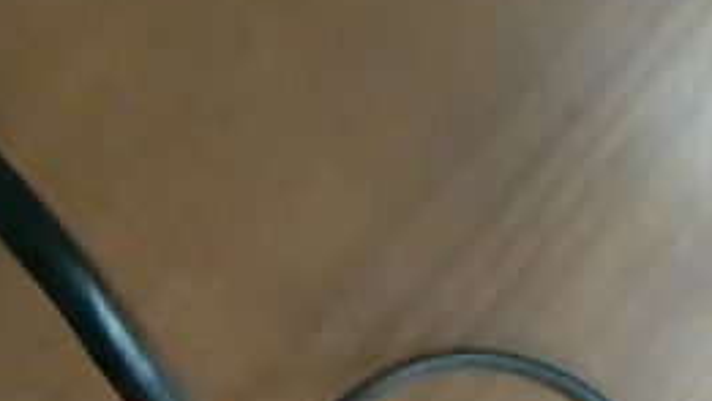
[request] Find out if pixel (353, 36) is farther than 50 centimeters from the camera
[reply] no
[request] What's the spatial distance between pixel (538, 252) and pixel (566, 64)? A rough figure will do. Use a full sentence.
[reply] The vector from pixel (538, 252) to pixel (566, 64) has a length of 6 centimeters.
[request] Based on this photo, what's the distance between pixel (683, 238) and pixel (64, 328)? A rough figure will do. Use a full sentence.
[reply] The segment joining pixel (683, 238) and pixel (64, 328) has a length of 20 centimeters.
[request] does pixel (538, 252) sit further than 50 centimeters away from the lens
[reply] no
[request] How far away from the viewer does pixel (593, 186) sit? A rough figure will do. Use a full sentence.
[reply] From the look of it, pixel (593, 186) is 29 centimeters from the camera.
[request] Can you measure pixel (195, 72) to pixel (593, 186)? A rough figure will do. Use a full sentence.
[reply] The actual distance between pixel (195, 72) and pixel (593, 186) is close to 13 centimeters.
